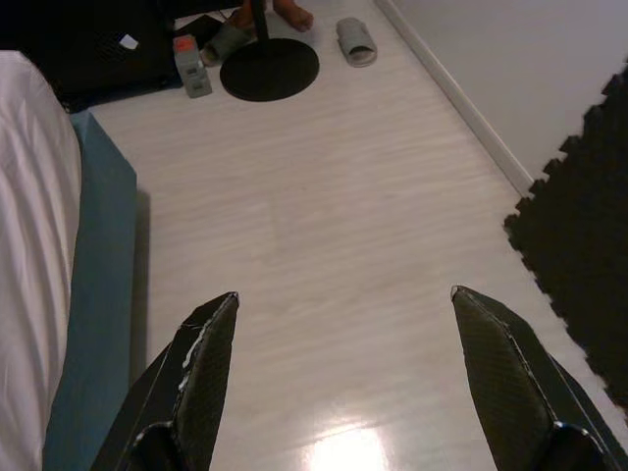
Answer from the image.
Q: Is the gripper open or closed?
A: It is open
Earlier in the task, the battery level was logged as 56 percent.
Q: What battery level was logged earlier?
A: The battery level was logged as 56 percent.
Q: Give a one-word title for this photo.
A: Bedroom
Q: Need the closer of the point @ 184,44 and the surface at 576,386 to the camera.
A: surface at 576,386
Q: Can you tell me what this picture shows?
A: Two dark gripper fingers reach over a pale floor, with the edge of a bed on the left, dark interlocking mats on the right, and someone's bare feet near a round black stand base at the top.
